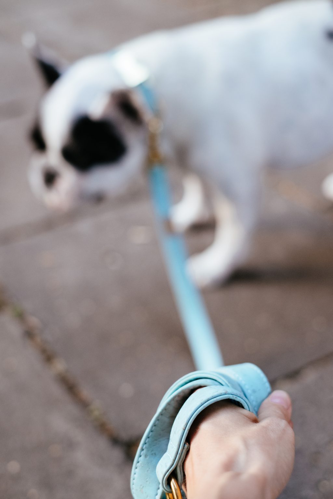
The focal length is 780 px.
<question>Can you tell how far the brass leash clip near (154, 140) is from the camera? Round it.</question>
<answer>Close to 94cm.</answer>
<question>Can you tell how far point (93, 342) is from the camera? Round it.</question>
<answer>Close to 101cm.</answer>
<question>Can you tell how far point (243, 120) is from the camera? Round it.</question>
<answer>Close to 99cm.</answer>
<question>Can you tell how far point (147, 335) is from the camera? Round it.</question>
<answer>Close to 102cm.</answer>
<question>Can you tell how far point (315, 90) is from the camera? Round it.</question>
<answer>Close to 100cm.</answer>
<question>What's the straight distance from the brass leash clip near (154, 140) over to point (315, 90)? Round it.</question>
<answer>My estimate is 22cm.</answer>
